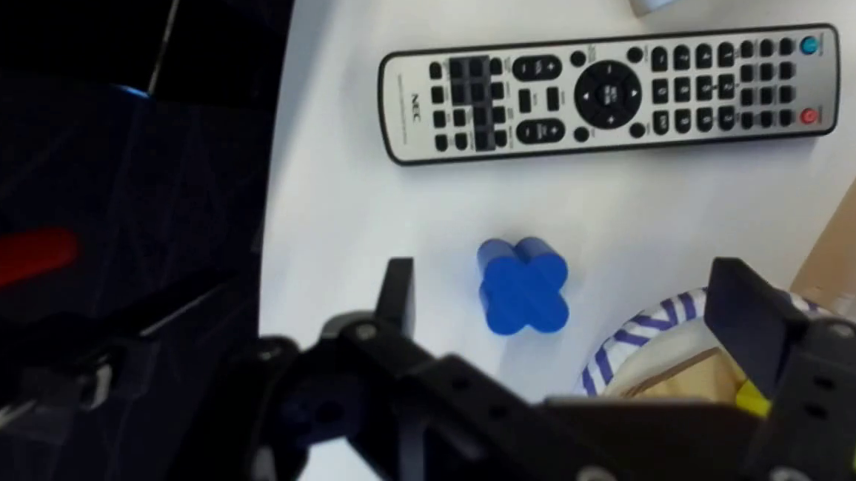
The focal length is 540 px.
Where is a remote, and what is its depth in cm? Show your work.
Position in the image: (572, 97)
Edges: (379, 109), (839, 79)
Span in pixels = √((839 − 379)² + (109 − 79)²) = 461 px
Physical span ≈ 20.5 cm
Distance from the camera = focal length × physical span ÷ span in pixels = 540 × 20.5 ÷ 461 = 24.0 cm
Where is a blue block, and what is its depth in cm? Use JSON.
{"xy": [523, 268], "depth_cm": 23.0}
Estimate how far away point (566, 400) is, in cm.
9.9
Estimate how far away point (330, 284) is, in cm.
26.6
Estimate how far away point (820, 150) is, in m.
0.269
